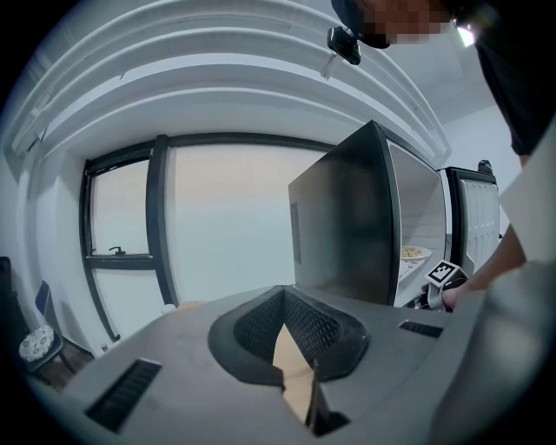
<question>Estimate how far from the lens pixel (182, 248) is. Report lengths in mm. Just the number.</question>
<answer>765</answer>
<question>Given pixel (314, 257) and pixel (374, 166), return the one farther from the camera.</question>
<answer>pixel (314, 257)</answer>
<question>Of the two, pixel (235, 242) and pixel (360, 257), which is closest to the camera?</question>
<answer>pixel (360, 257)</answer>
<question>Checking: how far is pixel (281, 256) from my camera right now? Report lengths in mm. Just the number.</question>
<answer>943</answer>
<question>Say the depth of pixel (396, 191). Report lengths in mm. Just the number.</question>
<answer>133</answer>
